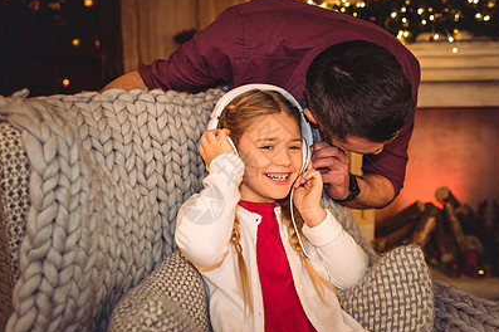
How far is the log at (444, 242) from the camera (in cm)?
242.2
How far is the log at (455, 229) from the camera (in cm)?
243.0
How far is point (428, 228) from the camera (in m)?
2.461
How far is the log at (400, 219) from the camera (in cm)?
259.6
